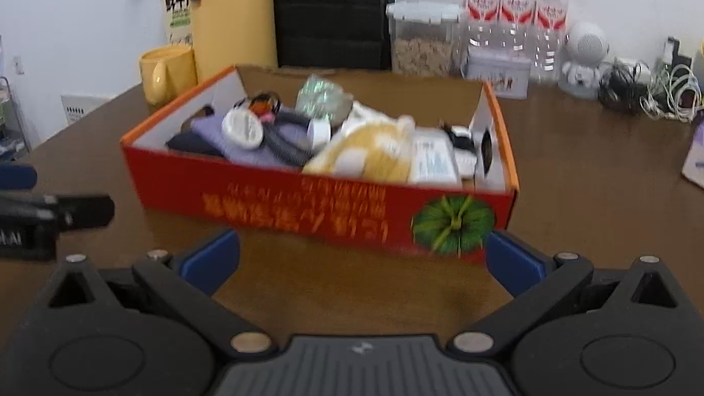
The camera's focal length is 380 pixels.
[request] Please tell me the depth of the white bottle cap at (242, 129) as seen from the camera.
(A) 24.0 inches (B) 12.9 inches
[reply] (B) 12.9 inches
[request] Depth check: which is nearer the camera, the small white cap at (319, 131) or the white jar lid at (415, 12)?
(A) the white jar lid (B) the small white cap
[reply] (B) the small white cap
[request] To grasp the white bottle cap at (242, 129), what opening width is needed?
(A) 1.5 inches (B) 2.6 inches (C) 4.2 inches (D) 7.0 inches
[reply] (A) 1.5 inches
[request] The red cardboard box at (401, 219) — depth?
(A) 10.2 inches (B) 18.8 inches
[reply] (A) 10.2 inches
